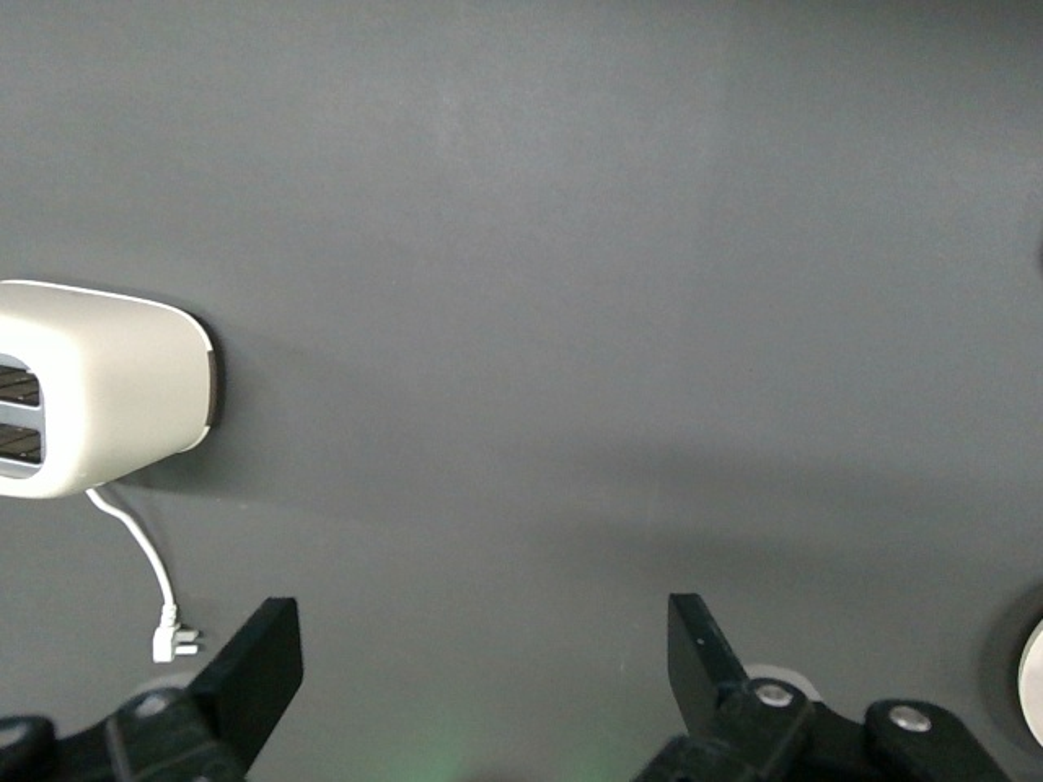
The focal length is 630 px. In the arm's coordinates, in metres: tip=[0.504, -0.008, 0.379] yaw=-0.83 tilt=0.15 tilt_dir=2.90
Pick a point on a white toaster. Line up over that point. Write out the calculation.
White toaster: at (100, 408)
Going straight down, the gripper lands at: (571, 393)
Offset right in the picture ≈ -0.318 m
Offset up in the picture ≈ 0.013 m (measured parallel to the ground, though from here the point appears below the landing spot)
Picture right, in the arm's axes = (cos(yaw), sin(yaw)) = (cos(-0.83), sin(-0.83)) = (0.675, -0.738)
Picture up, in the arm's axes = (-sin(yaw), cos(yaw)) = (0.738, 0.675)
Move = offset right × picture right + offset up × picture up = -0.318 × (0.675, -0.738) + 0.013 × (0.738, 0.675) = (-0.205, 0.243) m
Target = tip + move = (0.504, -0.008) + (-0.205, 0.243) = (0.299, 0.235) m
Length of the move = √((-0.205)² + 0.243²) = 0.318 m
Lined up before the move (within 0.02 m)? 0.318 ≥ 0.02, so no
